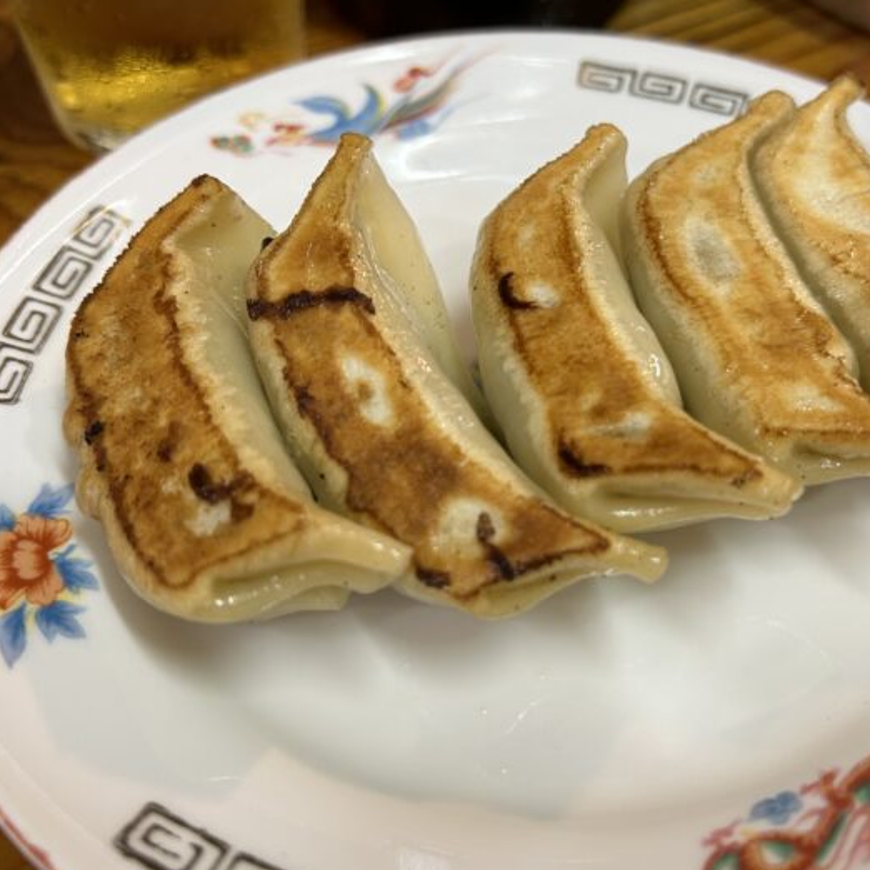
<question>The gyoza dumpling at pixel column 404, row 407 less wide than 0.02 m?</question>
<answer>Nope</answer>
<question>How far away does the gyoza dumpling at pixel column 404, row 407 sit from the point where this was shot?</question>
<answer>Roughly 0.257 m</answer>
